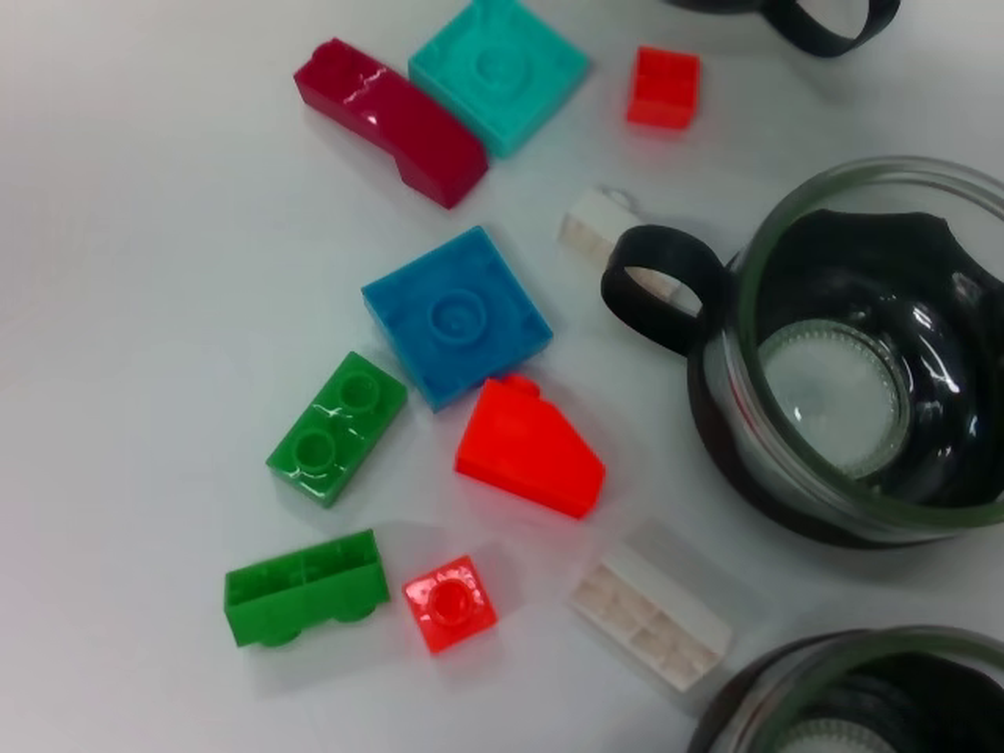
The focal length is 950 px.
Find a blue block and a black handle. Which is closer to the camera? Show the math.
Blue block: pixel (458, 320), depth ≈ 21.6 cm
Black handle: pixel (670, 251), depth ≈ 19.6 cm
Depths: 19.6 < 21.6
Answer: black handle
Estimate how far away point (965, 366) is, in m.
0.216
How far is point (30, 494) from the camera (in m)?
0.204
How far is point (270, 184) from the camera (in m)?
0.230
